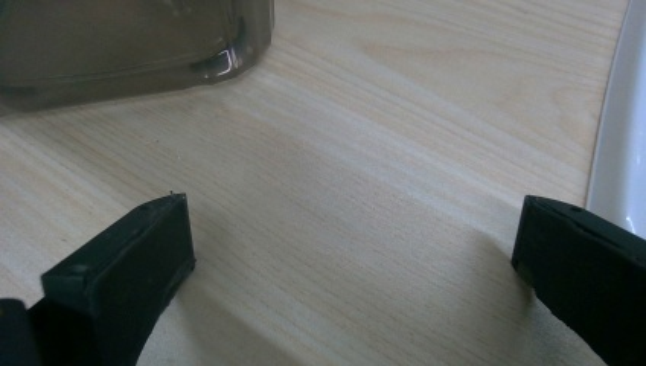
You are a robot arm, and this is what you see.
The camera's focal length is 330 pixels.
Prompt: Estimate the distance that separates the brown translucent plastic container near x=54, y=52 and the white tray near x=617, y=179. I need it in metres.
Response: 0.214 meters

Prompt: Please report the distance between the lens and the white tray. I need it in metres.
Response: 0.108 meters

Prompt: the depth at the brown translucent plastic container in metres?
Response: 0.134 meters

